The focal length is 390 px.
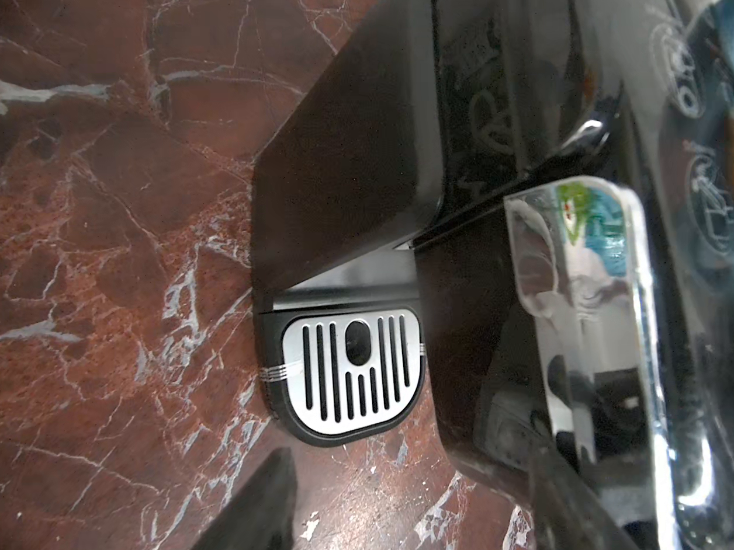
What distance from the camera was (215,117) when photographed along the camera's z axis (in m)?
0.274

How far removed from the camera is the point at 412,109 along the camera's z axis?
0.122 m

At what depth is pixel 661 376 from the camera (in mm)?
78

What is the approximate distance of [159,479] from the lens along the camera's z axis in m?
0.238

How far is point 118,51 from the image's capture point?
25.2cm

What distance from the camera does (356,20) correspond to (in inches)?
13.30

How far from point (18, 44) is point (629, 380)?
0.320 metres

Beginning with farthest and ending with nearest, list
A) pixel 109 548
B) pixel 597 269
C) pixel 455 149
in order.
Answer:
1. pixel 109 548
2. pixel 455 149
3. pixel 597 269

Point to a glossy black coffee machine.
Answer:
(522, 138)

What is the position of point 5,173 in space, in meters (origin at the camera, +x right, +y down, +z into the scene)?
(-0.185, -0.050, 0.223)

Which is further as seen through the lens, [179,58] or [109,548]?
[179,58]

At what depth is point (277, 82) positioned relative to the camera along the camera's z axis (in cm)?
29.7

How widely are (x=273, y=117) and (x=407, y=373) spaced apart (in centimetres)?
19.9

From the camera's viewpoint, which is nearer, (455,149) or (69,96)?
(455,149)

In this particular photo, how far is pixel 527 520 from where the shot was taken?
356 millimetres

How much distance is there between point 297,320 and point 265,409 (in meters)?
0.060

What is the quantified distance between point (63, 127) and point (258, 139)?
10.5cm

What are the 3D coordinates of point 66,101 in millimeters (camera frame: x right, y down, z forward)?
(-168, -93, 237)
